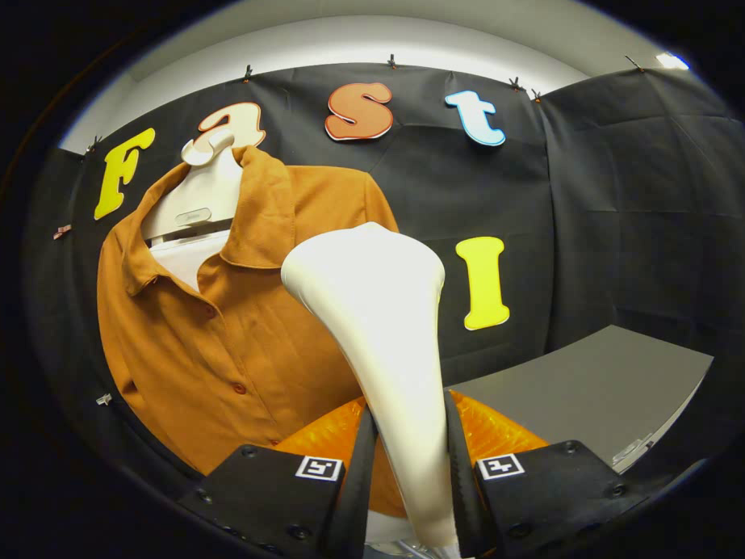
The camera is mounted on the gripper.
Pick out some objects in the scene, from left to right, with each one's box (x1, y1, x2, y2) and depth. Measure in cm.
brown letter s: [324, 83, 393, 141]; 60.2 cm
yellow letter: [456, 237, 509, 330]; 80.3 cm

